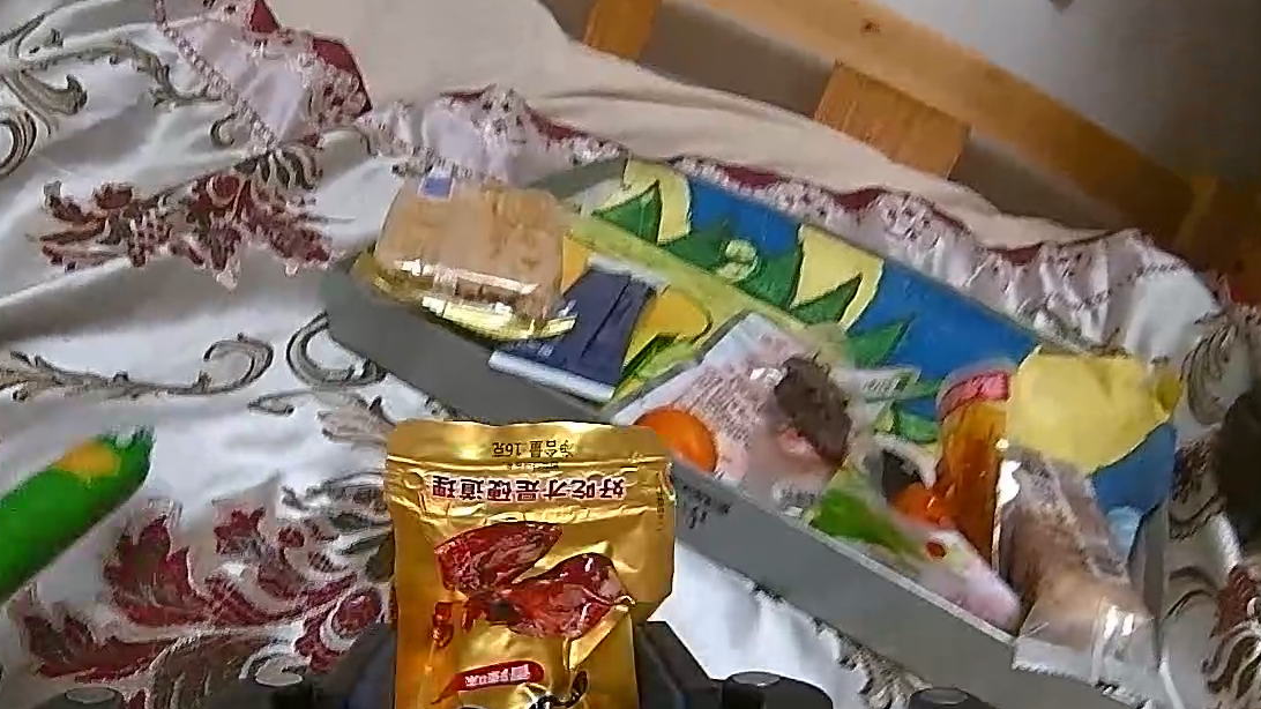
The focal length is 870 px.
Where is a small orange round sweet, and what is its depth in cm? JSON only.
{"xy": [691, 439], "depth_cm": 29.5}
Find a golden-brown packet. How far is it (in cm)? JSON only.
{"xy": [537, 534], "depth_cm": 15.6}
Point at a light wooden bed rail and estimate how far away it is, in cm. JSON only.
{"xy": [909, 90], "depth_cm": 57.0}
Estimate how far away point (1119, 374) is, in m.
0.376
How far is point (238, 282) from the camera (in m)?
0.359
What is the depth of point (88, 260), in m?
0.334
